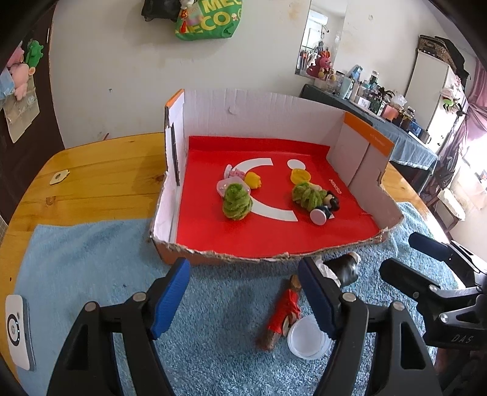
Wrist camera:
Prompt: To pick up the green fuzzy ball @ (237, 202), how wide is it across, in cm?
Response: 3.0cm.

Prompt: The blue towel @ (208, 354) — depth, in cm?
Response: 11.4cm.

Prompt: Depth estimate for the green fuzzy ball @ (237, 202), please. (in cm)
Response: 18.4cm.

